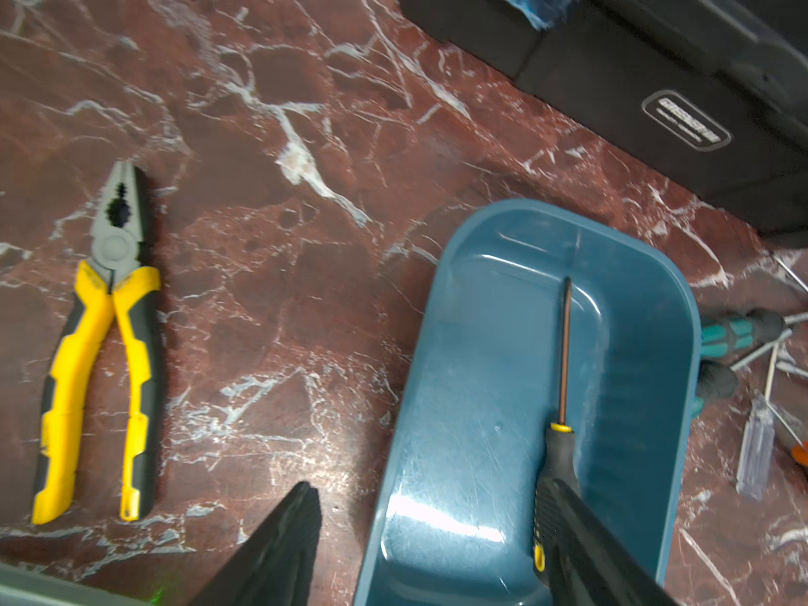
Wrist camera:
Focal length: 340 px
On which side should I place a label so it sits over the black-and-yellow screwdriver at (x=558, y=459), right or left?
right

Turned upside down, would this picture show the black-and-yellow screwdriver at (x=558, y=459) on the gripper's right?
no

